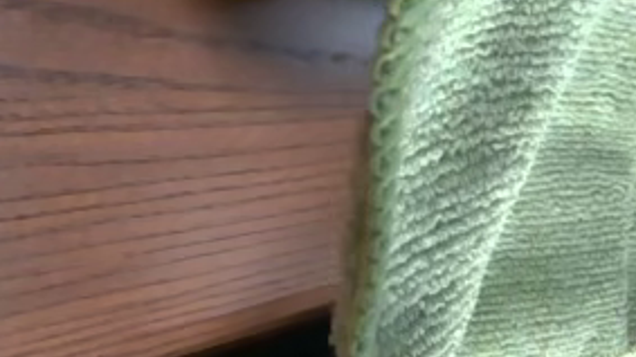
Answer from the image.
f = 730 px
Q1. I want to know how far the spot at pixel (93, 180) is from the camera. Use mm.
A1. 134 millimetres

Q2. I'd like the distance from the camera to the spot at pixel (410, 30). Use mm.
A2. 89 millimetres

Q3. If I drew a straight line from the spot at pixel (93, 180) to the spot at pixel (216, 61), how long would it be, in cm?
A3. 3.1 centimetres

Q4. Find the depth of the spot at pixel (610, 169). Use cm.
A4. 17.0 centimetres

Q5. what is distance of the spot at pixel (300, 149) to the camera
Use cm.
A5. 16.8 centimetres

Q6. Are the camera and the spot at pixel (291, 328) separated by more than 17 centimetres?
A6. yes

